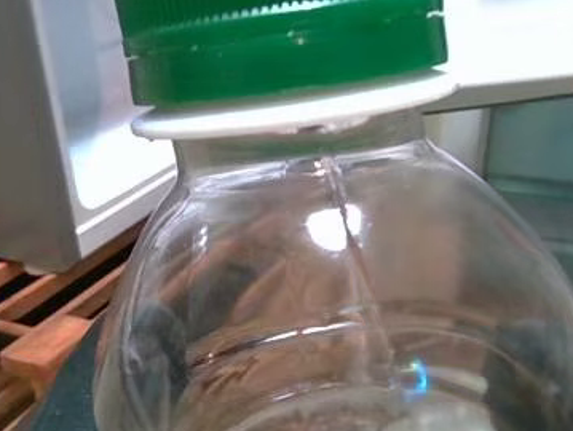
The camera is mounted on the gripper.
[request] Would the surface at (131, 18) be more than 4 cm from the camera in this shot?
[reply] yes
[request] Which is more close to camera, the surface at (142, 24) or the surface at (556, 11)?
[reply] surface at (142, 24)
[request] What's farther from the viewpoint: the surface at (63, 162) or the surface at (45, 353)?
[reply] surface at (63, 162)
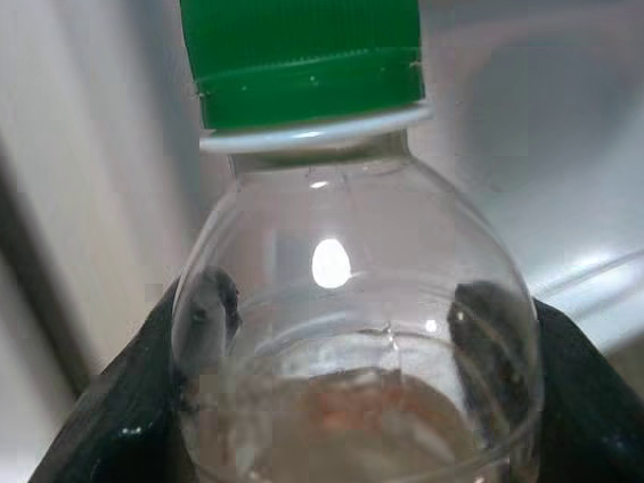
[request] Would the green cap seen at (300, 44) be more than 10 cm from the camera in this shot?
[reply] no
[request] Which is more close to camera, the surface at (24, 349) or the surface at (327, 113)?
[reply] surface at (327, 113)
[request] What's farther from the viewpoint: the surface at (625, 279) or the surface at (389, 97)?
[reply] surface at (625, 279)
